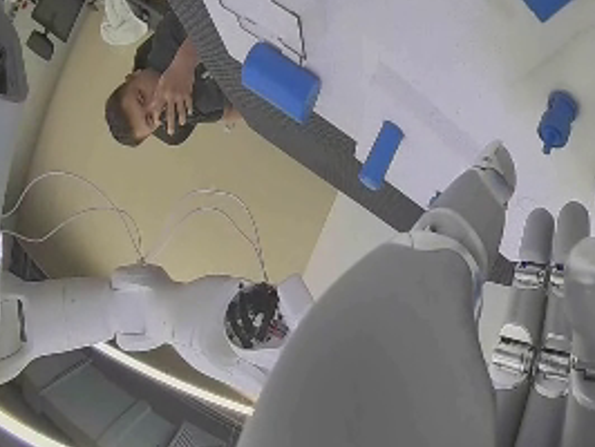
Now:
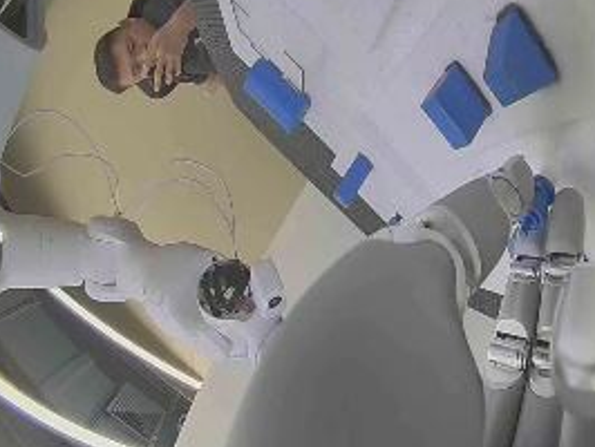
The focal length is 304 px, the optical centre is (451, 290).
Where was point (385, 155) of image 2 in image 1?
[418, 110]
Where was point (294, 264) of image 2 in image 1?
[332, 278]
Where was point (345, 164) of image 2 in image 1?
[367, 143]
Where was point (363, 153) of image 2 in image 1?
[389, 118]
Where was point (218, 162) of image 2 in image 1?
[244, 192]
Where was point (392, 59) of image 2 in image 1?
out of view
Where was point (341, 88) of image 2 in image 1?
[351, 36]
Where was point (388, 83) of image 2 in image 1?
out of view
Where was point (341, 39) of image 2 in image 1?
out of view
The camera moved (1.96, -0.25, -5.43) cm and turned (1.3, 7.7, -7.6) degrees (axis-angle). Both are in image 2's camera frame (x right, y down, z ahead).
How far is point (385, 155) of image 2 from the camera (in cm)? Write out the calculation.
Same point in image 1: (418, 110)
Lens distortion: too large to triangulate
Depth by eye: about 21.9 cm
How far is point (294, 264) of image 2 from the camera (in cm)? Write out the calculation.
Same point in image 1: (332, 278)
Lens distortion: too large to triangulate
Depth by eye: about 174.3 cm
